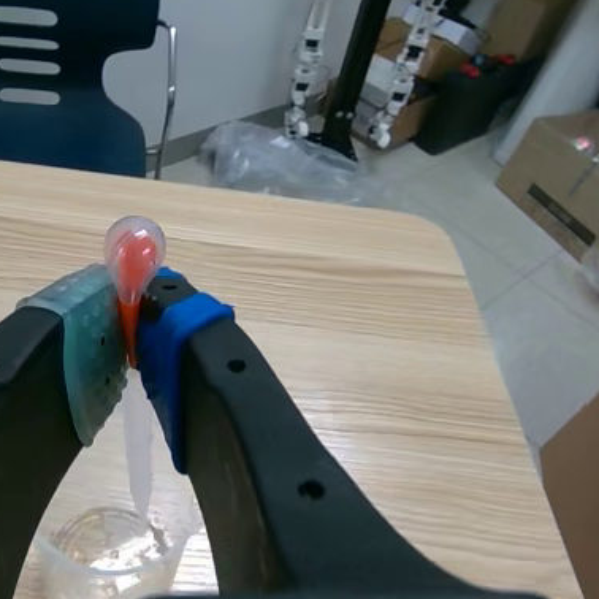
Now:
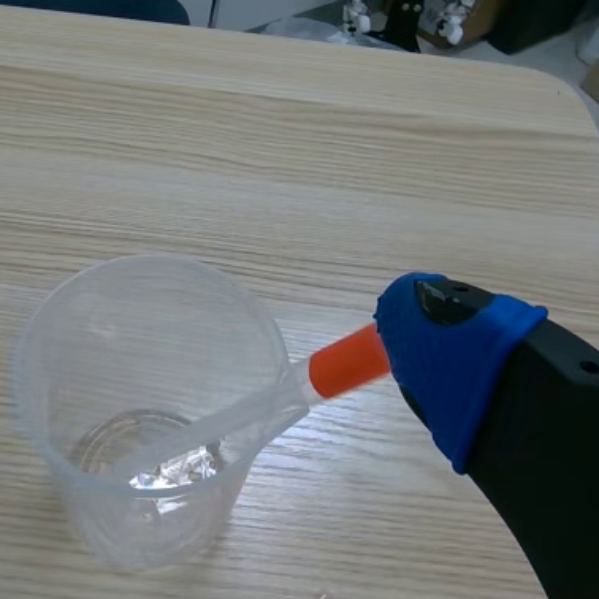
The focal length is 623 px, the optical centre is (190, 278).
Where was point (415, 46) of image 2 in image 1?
[350, 147]
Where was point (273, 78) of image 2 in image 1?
[209, 226]
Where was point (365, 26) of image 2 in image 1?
[304, 131]
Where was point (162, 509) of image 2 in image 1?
[121, 585]
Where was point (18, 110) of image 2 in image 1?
[3, 255]
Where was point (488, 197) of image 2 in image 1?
[375, 327]
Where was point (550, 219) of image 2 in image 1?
[422, 345]
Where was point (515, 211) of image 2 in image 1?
[395, 339]
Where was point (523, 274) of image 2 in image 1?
[398, 391]
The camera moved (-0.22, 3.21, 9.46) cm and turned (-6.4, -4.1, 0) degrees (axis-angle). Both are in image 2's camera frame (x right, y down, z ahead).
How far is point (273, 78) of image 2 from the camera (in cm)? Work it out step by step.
Match in image 1: (209, 226)
Lens distortion: small
Without the rotation = (209, 226) rotated by (6.4, 4.1, 0) degrees = (255, 155)
Disparity in y = 155 − 78 = 77 px
Pixels from centre = 155 − 278 = -123 px
Depth = (focal length × move down − pixels from centre × move ahead) ÷ disparity = (623 × 3.21 − (-123) × 9.46) ÷ 77 = (1999.83 − (-1163.58)) ÷ 77 = 3163.41 ÷ 77 = 41.1 cm
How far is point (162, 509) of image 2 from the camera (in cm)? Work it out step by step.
Match in image 1: (121, 585)
Lens distortion: small
Without the rotation = (121, 585) rotated by (6.4, 4.1, 0) degrees = (168, 501)
Disparity in y = 501 − 509 = -8 px, too small to triangulate
Depth by eye ≈ 16.3 cm
